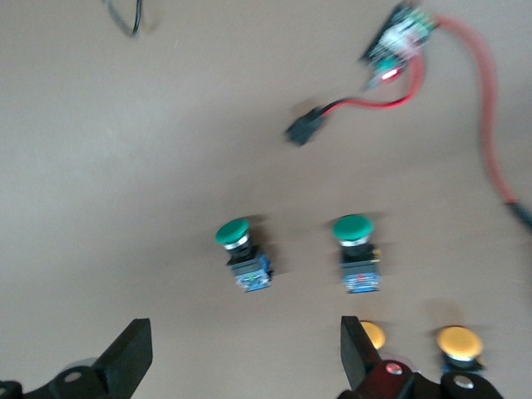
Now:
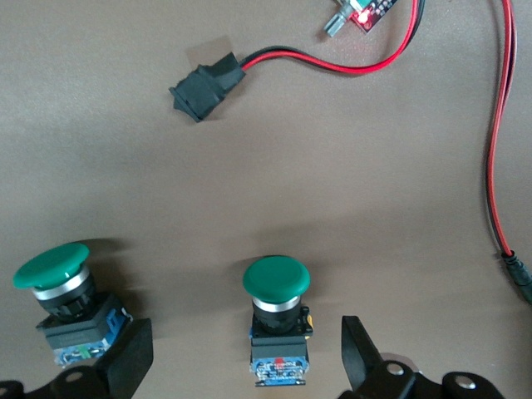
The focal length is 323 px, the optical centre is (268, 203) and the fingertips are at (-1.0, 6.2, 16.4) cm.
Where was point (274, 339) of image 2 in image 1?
[355, 263]
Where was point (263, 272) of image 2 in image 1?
[344, 224]
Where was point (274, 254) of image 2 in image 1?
[350, 214]
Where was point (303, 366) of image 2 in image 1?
[376, 279]
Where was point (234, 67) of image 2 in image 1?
[318, 116]
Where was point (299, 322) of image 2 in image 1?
[370, 253]
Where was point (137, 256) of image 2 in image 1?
[272, 223]
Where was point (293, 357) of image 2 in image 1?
[368, 273]
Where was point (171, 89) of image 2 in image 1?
[284, 131]
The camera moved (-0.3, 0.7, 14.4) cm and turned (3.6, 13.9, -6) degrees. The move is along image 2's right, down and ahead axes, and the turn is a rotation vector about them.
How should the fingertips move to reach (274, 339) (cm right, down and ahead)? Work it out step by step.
Same point in image 1: (355, 263)
Lens distortion: small
Corrected for the turn = (355, 263) rotated by (-3.6, -13.9, 6) degrees = (268, 287)
Parallax in y = 287 - 339 = -52 px
Pixels from centre = 287 - 203 = 84 px
Depth = (focal length * move down - pixels from centre * move ahead) / parallax = (323 * 0.7 - 84 * 14.4) / (-52) = (226.1 - 1209.6) / (-52) = -983.5 / (-52) = 18.9 cm
Right of the camera = (x - centre x) * depth / focal length = (274 - 268) * 18.9 / 323 = 0.4 cm
Down from the camera = (y - centre y) * depth / focal length = (339 - 203) * 18.9 / 323 = 8.0 cm
Offset = (right, down, depth) - fingertips = (0.4, 8.0, 18.9) - (-1.0, 6.2, 16.4) = (1.4, 1.8, 2.5) cm
Would closing now pinch that exact spot? no
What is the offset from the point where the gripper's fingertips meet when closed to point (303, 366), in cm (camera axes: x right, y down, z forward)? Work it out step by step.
Same point in image 1: (376, 279)
Lens distortion: small
Corrected for the turn = (376, 279) rotated by (-3.6, -13.9, 6) degrees = (286, 303)
Parallax in y = 303 - 366 = -63 px
Pixels from centre = 303 - 203 = 100 px
Depth = (focal length * move down - pixels from centre * move ahead) / parallax = (323 * 0.7 - 100 * 14.4) / (-63) = (226.1 - 1440) / (-63) = -1213.9 / (-63) = 19.3 cm
Right of the camera = (x - centre x) * depth / focal length = (303 - 268) * 19.3 / 323 = 2.1 cm
Down from the camera = (y - centre y) * depth / focal length = (366 - 203) * 19.3 / 323 = 9.7 cm
Offset = (right, down, depth) - fingertips = (2.1, 9.7, 19.3) - (-1.0, 6.2, 16.4) = (3.1, 3.5, 2.9) cm
Would closing now pinch that exact spot? no
